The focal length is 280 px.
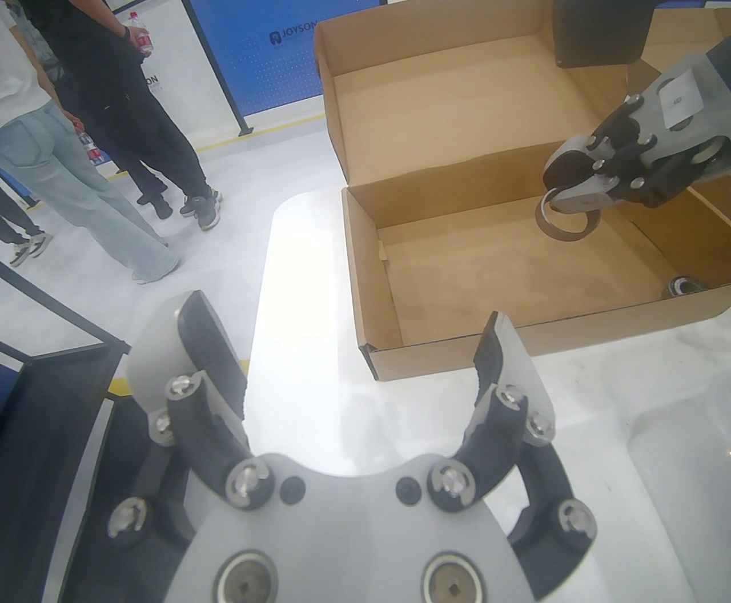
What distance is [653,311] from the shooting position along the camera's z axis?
187 millimetres

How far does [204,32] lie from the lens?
1.997m

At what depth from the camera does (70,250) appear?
2.016m

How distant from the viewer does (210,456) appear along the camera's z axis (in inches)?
2.49

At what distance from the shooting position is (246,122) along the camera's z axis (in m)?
2.566

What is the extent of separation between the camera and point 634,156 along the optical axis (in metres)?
0.151

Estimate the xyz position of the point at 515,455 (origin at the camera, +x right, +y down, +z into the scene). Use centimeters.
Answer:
(4.0, 3.9, 6.7)

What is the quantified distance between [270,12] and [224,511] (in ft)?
9.852

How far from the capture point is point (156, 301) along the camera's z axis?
57.32 inches

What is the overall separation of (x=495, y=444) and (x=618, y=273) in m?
0.305

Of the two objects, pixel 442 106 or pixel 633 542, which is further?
pixel 442 106

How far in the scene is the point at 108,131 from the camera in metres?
1.335

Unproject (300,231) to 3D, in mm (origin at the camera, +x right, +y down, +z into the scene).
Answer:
(-80, -102, 398)

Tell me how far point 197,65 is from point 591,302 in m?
3.193

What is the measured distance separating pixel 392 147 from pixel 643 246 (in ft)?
0.974

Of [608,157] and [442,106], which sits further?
[442,106]

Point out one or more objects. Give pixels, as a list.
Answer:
- bearing (684, 284)

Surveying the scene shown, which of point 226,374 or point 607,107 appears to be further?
point 607,107
